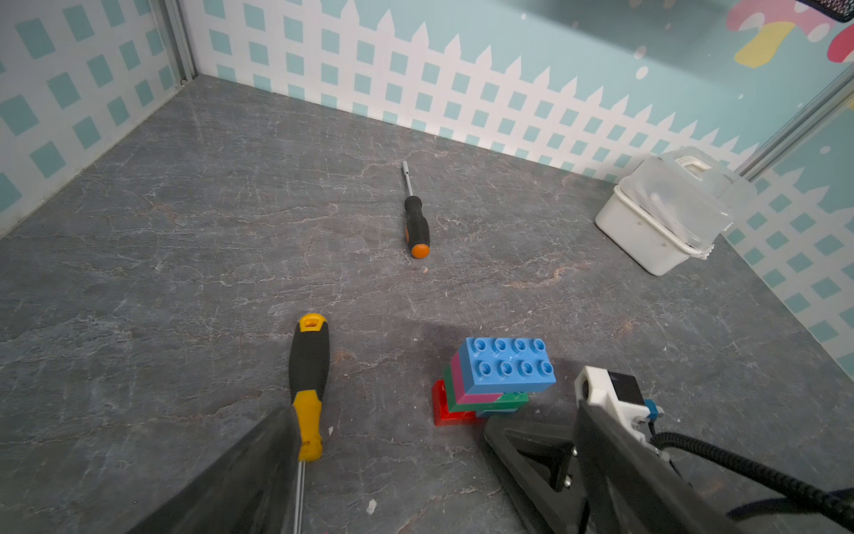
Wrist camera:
Estimate the physical length of the top blue brick from the picture.
Roughly 6.7 centimetres

what depth is the screwdriver at (416, 223) at
Roughly 37.6 centimetres

